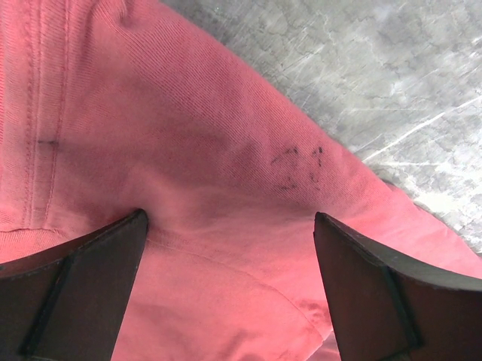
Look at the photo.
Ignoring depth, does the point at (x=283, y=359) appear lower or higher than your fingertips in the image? lower
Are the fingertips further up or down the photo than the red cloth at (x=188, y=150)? down
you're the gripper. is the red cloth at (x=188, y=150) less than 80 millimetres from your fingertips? yes
